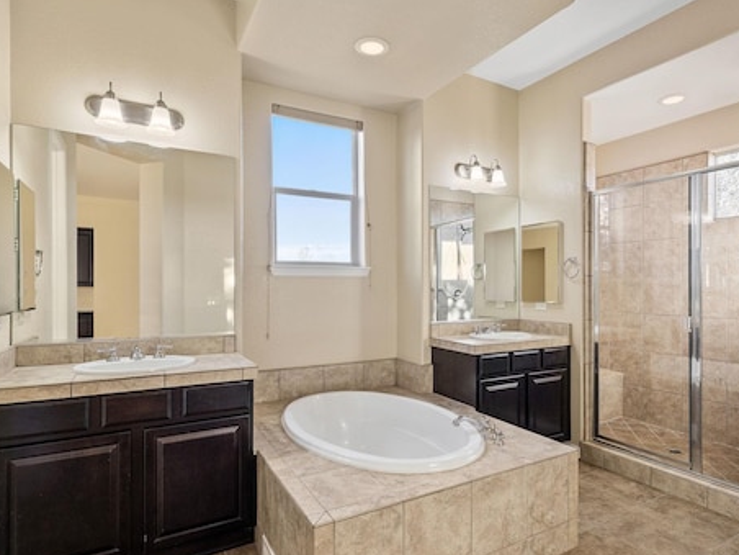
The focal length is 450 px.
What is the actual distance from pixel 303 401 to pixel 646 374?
2.59m

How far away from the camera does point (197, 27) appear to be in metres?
2.80

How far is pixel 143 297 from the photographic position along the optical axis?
8.91 ft

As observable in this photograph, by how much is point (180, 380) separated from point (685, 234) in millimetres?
3223

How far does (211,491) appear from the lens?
2255mm

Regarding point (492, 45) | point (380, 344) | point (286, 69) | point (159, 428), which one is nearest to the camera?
point (159, 428)

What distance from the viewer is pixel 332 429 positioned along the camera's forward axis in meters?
3.01

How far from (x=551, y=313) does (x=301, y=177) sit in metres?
2.27

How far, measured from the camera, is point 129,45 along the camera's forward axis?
2.67 metres

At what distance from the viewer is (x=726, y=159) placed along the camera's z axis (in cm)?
366

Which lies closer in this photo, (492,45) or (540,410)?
(492,45)

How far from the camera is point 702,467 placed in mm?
2671

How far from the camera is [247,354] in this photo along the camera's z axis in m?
3.20

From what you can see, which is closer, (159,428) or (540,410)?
(159,428)

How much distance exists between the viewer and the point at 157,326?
8.91 feet

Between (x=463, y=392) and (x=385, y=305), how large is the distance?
96cm

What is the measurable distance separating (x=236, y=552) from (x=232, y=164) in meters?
2.14

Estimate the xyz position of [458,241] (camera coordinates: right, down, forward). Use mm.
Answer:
(744, -290, 3688)

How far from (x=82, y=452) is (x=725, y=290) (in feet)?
12.2

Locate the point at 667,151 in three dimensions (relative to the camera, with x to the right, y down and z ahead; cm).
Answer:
(275, -116, 399)

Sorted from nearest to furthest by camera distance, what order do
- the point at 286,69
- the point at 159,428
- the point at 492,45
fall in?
the point at 159,428
the point at 492,45
the point at 286,69

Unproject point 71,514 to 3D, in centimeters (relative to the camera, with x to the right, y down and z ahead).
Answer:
(-126, 101, 201)

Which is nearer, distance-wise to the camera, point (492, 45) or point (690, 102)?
point (492, 45)
